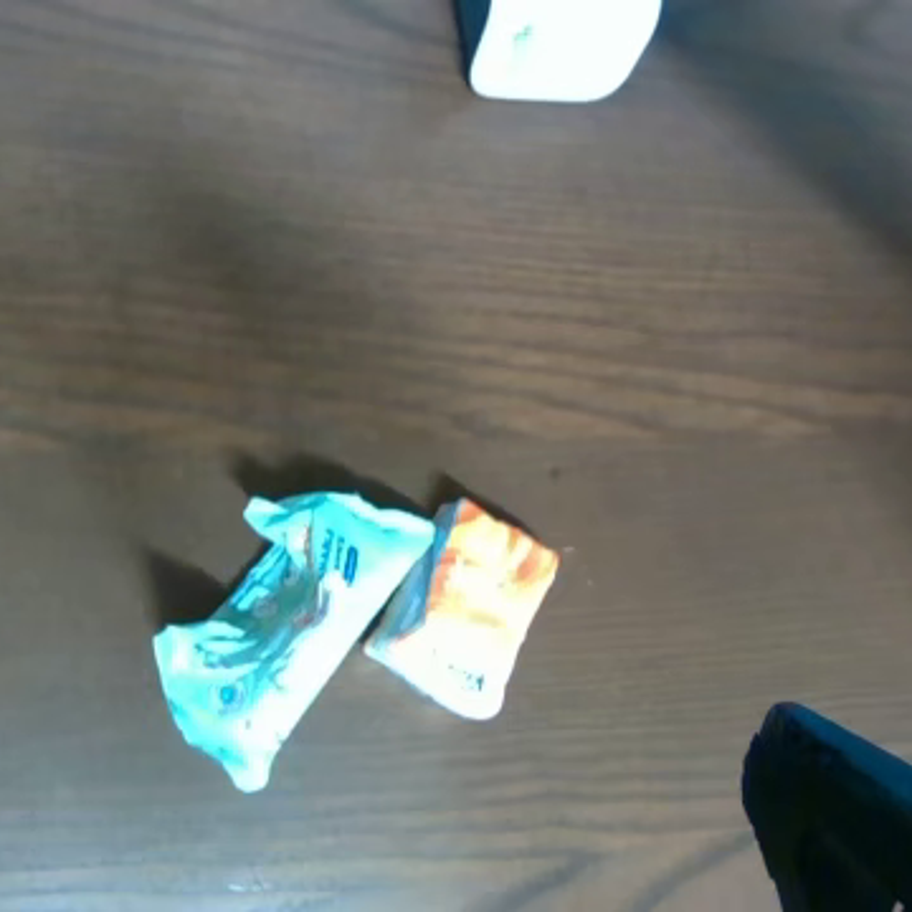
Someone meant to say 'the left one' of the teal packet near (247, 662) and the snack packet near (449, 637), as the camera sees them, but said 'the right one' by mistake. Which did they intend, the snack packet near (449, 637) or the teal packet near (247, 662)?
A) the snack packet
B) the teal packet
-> B
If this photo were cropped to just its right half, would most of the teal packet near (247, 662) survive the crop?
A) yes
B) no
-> B
